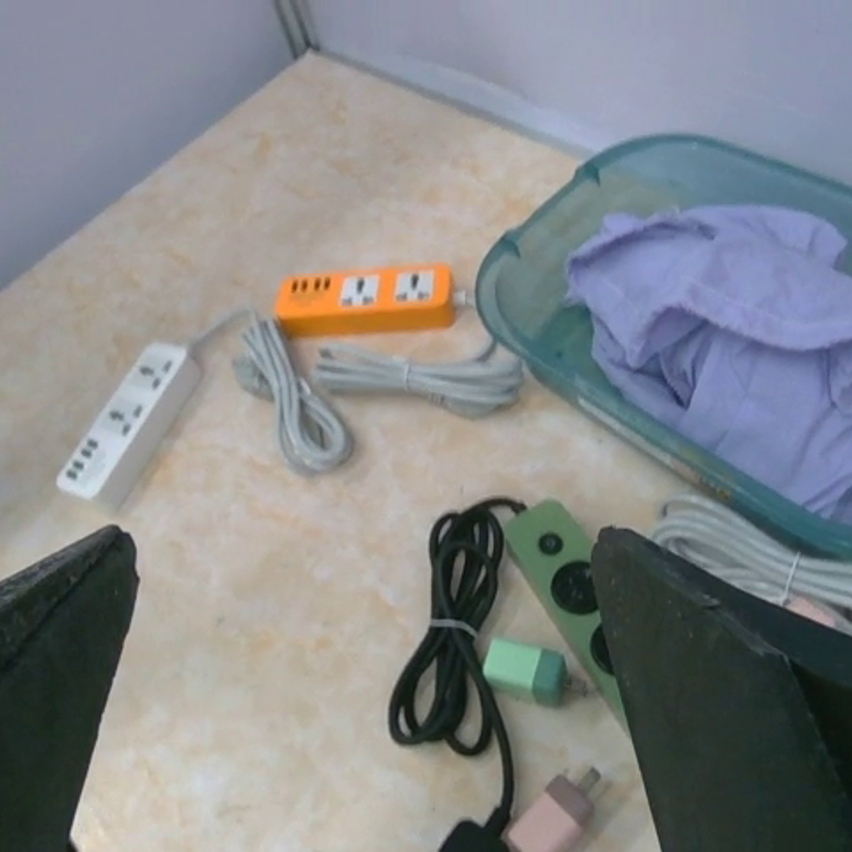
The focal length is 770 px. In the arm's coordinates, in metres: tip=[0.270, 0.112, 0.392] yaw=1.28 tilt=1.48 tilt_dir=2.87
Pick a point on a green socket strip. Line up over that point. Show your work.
Green socket strip: at (549, 542)
Where the gripper would land: (519, 820)
Gap right in the image ≈ 0.039 m
Gap up in the image ≈ 0.163 m
Image right, in the arm's axes = (cos(yaw), sin(yaw)) = (cos(1.28), sin(1.28)) = (0.287, 0.958)
Image up, in the arm's axes = (-sin(yaw), cos(yaw)) = (-0.958, 0.287)
Move = gap right · image right + gap up · image up = 0.039 · (0.287, 0.958) + 0.163 · (-0.958, 0.287) = (-0.145, 0.084) m
Goal = tip + move = (0.270, 0.112) + (-0.145, 0.084) = (0.125, 0.196) m
Distance to move = √((-0.145)² + 0.084²) = 0.168 m
Lined up before moving (within 0.02 m)? 0.168 ≥ 0.02, so no
